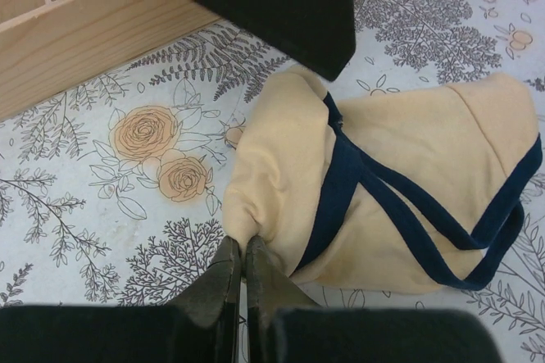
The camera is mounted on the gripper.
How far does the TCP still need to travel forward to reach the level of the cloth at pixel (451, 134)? Approximately 4.0 centimetres.
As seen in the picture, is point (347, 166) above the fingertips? Yes.
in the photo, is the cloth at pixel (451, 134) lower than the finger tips No.
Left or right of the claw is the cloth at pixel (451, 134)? Right, as far as I can tell.
